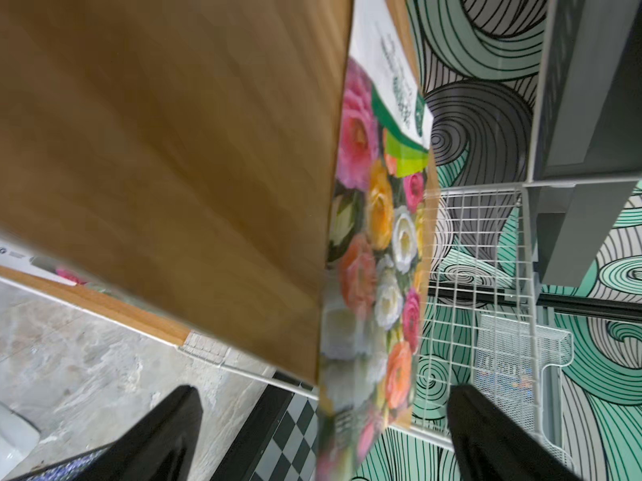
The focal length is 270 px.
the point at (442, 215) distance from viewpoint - 0.523 m.
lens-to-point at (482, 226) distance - 0.514 m.
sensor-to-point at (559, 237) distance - 0.268 m.
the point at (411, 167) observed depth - 0.149 m.
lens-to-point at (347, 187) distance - 0.096 m.
